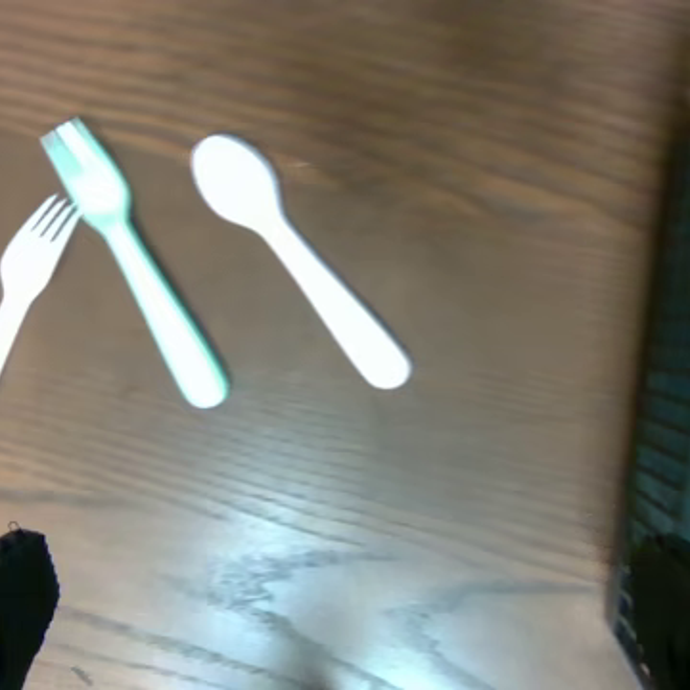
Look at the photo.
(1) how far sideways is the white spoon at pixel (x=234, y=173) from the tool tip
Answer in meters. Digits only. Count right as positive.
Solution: -0.051
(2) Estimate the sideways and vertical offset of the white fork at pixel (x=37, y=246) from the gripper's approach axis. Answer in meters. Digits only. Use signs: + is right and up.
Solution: [-0.155, -0.024]
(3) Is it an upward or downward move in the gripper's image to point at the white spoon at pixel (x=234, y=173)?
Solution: up
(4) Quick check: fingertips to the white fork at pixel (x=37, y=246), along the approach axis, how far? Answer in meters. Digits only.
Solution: 0.242
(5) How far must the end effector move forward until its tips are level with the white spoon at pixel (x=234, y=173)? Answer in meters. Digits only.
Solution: 0.255
